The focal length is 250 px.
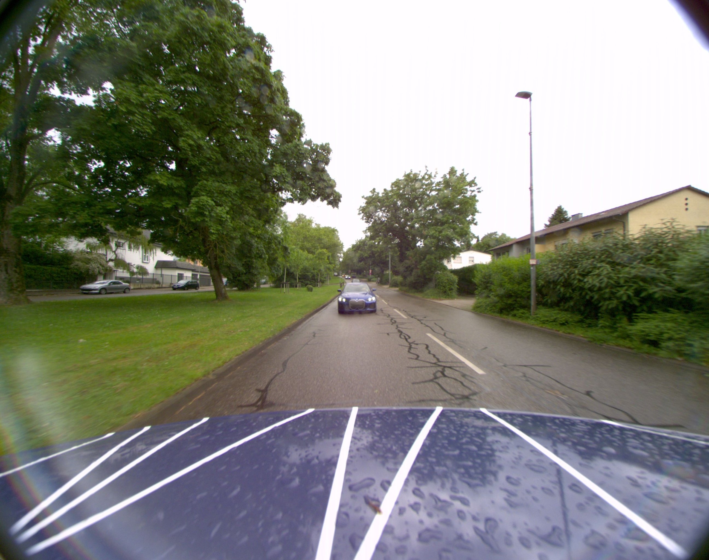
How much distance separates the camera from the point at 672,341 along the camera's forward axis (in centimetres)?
499

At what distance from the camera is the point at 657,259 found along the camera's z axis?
6.23 meters

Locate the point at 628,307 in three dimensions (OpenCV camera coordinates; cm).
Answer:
(668, 60, 611)

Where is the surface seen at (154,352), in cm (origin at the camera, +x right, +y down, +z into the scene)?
(-424, 146, 524)

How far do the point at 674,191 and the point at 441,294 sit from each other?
2277cm

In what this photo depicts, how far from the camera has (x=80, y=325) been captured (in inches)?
296

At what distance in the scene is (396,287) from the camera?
42720 mm

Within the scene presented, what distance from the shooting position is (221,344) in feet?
19.5

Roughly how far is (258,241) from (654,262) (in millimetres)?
18786

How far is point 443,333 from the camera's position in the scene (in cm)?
787

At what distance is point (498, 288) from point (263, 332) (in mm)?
9692

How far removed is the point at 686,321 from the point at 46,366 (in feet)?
43.0

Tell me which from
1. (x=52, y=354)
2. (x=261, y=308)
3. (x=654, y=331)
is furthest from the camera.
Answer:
(x=261, y=308)

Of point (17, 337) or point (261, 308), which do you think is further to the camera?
point (261, 308)

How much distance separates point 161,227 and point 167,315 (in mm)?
6028

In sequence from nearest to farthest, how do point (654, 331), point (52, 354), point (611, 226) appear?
1. point (52, 354)
2. point (654, 331)
3. point (611, 226)

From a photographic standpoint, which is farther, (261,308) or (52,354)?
(261,308)

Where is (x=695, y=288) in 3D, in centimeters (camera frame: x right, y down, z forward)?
(691, 13, 507)

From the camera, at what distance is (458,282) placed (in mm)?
25109

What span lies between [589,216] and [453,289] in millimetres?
23604

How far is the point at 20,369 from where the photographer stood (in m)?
4.02

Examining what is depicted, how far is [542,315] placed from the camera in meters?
8.80

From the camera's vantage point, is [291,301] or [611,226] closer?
[291,301]
